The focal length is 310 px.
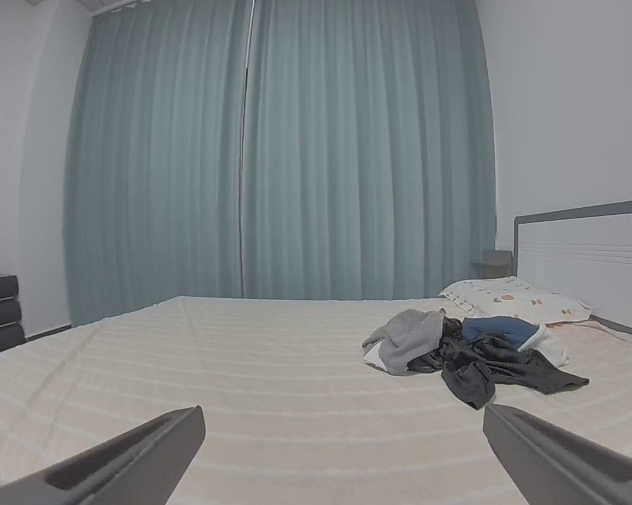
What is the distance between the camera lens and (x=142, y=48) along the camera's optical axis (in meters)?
2.054

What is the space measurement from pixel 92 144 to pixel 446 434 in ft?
9.539

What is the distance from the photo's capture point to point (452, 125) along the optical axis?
72.34 inches

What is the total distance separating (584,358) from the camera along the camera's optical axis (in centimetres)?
60.6

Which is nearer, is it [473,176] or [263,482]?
[263,482]

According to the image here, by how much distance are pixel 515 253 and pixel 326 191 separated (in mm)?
1207

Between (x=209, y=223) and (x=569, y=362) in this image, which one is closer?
(x=569, y=362)

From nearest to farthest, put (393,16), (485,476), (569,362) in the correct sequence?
(485,476) → (569,362) → (393,16)

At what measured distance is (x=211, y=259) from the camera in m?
2.018

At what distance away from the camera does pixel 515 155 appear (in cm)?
153.3

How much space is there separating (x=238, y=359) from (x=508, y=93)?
2033 mm

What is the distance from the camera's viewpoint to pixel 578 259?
3.238 feet

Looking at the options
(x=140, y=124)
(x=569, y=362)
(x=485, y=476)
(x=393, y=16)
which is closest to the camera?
(x=485, y=476)

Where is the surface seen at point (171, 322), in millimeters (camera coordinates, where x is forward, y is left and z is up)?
(1153, 585, -277)

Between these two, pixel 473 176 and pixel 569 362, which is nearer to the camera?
pixel 569 362

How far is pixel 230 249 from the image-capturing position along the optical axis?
2.002 meters

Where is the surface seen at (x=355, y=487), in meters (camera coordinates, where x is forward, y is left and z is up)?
(0.328, -0.046, -0.303)

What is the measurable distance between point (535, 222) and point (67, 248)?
3329mm

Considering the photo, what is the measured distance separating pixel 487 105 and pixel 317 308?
177.5 centimetres

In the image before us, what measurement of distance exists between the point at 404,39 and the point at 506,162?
1.117 meters

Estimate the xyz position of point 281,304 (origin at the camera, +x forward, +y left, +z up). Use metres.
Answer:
(1.549, 0.180, -0.265)

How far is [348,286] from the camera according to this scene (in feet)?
6.321

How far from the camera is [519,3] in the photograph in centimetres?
122.6
